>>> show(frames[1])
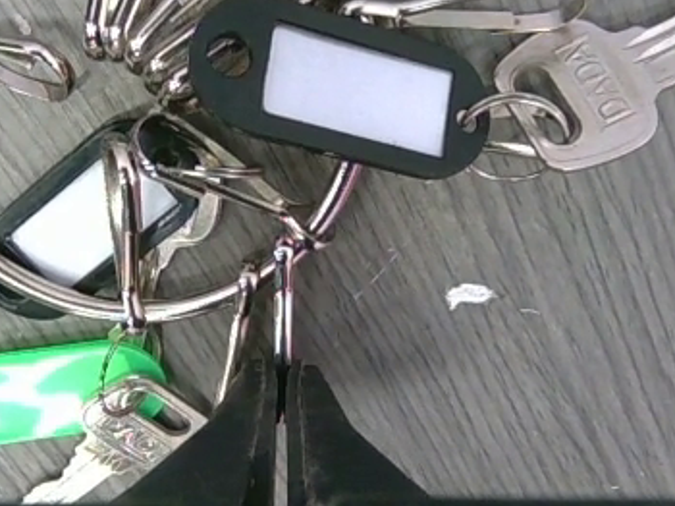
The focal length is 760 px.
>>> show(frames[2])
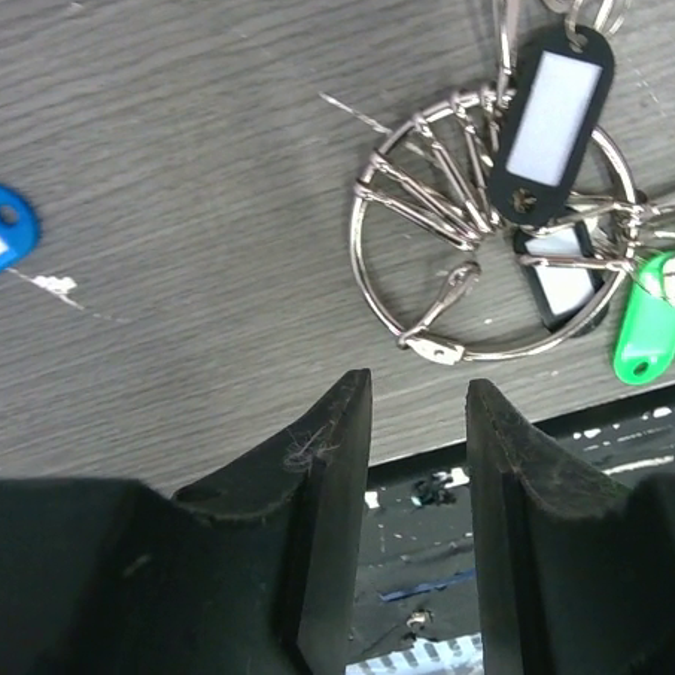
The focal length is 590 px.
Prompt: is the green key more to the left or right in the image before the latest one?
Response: left

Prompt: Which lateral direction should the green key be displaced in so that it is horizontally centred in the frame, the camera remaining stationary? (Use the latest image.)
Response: left

